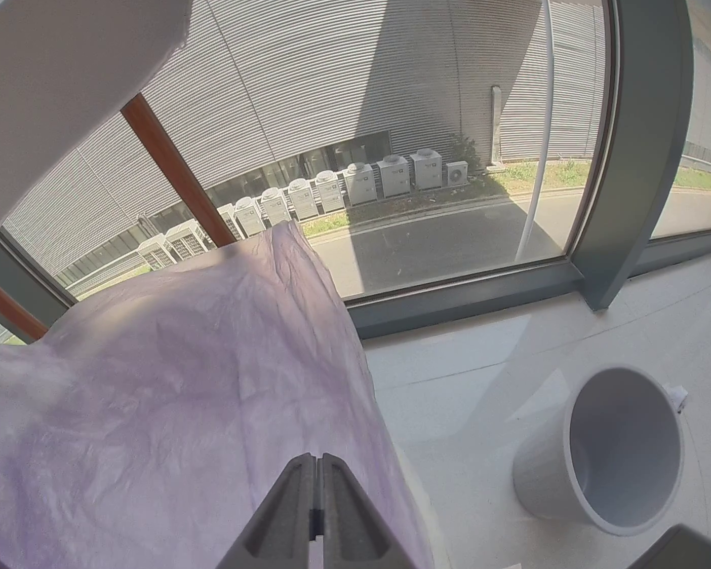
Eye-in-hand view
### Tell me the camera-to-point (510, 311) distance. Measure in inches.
25.0 inches.

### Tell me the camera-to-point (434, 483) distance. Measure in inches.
15.8 inches.

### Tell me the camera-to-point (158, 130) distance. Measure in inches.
7.4 inches.

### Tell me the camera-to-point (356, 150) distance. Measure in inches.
17.8 inches.

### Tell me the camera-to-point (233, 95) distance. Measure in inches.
16.2 inches.

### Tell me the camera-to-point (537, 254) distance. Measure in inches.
25.3 inches.

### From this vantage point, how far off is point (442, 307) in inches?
24.2 inches.

